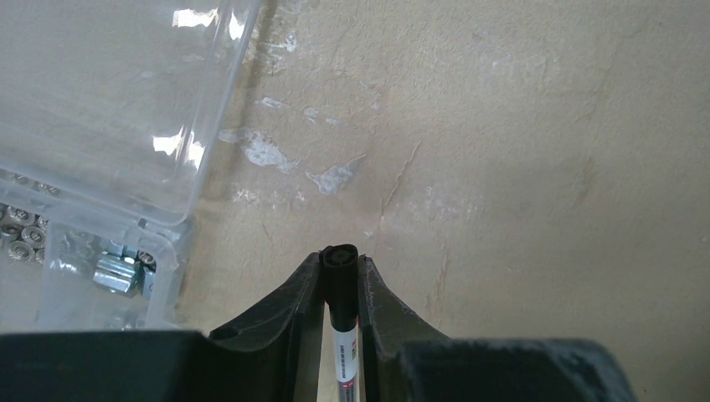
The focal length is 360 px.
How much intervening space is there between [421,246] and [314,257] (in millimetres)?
73

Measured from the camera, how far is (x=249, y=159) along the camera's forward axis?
0.17 m

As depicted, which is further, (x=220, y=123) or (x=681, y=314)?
(x=681, y=314)

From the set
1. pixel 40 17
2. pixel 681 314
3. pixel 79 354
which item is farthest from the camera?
pixel 681 314

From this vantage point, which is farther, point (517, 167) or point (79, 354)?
point (517, 167)

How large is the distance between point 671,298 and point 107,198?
1.009 ft

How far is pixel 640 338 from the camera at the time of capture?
210 millimetres

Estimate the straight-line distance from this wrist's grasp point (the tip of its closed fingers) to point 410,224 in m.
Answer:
0.05

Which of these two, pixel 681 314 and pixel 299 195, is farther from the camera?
pixel 681 314

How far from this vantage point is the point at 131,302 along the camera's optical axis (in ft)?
0.66

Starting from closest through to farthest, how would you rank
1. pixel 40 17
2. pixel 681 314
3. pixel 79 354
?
1. pixel 79 354
2. pixel 40 17
3. pixel 681 314

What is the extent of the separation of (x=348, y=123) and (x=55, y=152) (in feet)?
0.47

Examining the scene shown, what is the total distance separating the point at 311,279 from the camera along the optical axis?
112mm

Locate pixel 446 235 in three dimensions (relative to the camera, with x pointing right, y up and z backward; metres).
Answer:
(0.045, -0.016, -0.188)

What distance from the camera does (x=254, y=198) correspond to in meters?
0.18

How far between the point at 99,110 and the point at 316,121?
0.333 ft

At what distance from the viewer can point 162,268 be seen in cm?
19.2

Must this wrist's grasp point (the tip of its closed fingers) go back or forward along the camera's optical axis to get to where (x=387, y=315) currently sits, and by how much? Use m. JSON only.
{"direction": "back", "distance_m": 0.061}

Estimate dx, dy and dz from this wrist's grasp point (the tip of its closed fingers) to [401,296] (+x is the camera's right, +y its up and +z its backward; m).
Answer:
(0.031, -0.028, -0.054)

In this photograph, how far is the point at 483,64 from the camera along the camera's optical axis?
0.16 metres

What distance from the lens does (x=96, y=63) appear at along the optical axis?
158 mm

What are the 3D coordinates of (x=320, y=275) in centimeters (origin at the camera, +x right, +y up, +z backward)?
(-1.4, -2.4, -12.1)

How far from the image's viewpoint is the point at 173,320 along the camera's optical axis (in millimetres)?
212

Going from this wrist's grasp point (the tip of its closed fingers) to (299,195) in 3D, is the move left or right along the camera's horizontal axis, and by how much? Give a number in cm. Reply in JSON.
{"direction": "left", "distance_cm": 2.3}

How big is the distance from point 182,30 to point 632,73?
196 mm

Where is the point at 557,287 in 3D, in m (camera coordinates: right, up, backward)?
(0.109, -0.046, -0.198)

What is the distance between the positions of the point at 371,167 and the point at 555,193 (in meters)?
0.09
